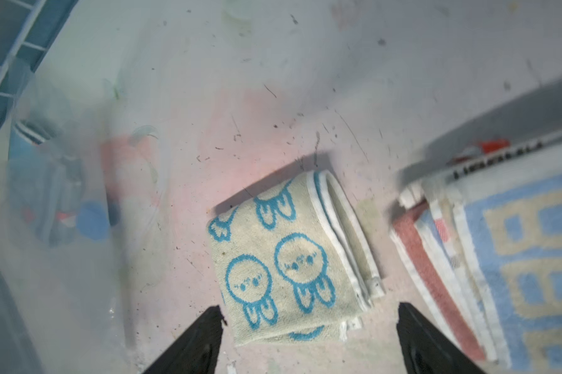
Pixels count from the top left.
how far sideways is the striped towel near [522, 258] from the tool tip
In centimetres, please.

right 13.9 cm

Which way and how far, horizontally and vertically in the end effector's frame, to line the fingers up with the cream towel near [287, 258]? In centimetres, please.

left 1.7 cm and down 4.8 cm

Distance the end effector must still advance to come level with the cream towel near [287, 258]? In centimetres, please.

8.4 cm

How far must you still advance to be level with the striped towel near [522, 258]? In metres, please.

0.042 m

